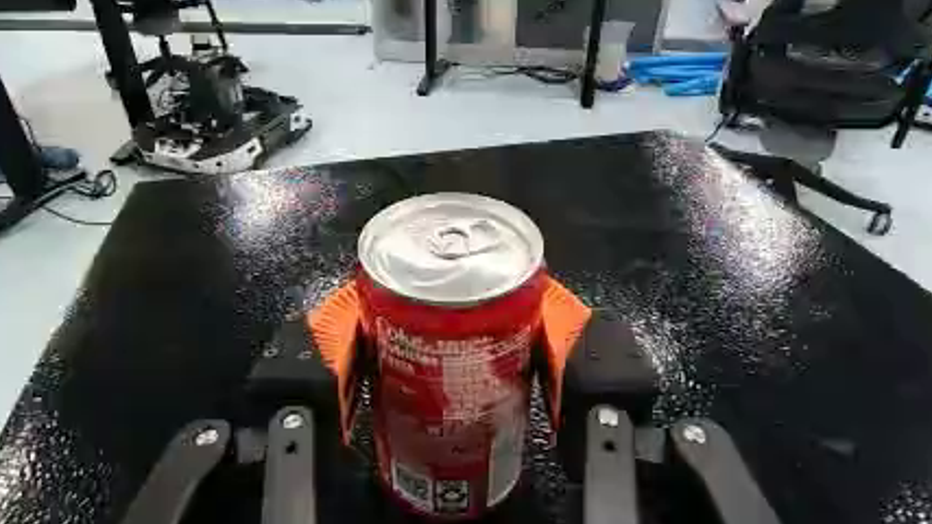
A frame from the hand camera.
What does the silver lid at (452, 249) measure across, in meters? 0.055 m
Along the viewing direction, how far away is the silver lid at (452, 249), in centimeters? 15.7 cm
